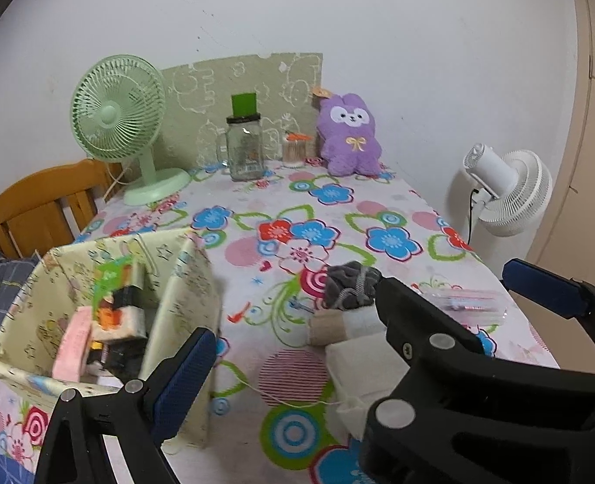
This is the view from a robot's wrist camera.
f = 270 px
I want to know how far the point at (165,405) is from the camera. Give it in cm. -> 6.5 cm.
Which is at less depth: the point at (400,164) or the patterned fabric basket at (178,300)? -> The patterned fabric basket at (178,300).
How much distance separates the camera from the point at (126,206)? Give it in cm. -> 51.1 cm.
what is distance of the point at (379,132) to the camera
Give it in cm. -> 66.8 cm.
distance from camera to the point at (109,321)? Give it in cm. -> 17.7 cm.
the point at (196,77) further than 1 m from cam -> No.
